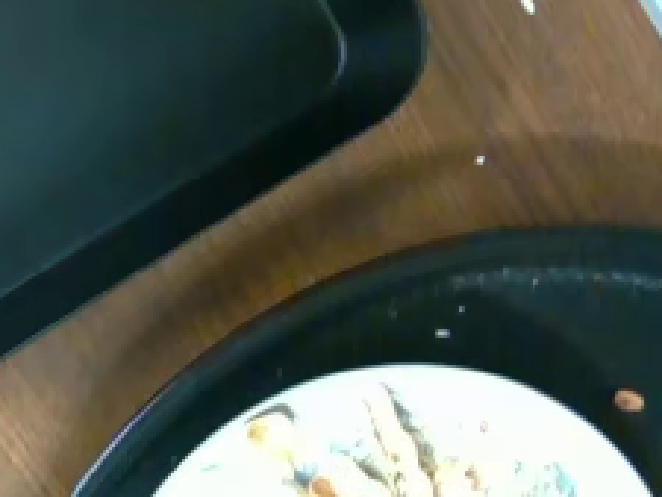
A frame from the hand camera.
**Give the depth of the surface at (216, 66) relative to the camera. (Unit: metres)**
0.292 metres.

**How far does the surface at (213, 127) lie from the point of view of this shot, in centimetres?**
29.4 centimetres.

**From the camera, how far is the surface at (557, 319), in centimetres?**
33.1 centimetres.

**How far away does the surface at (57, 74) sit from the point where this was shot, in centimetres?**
27.8 centimetres.

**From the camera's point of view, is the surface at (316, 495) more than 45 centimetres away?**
No.

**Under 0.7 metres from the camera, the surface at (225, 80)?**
Yes.

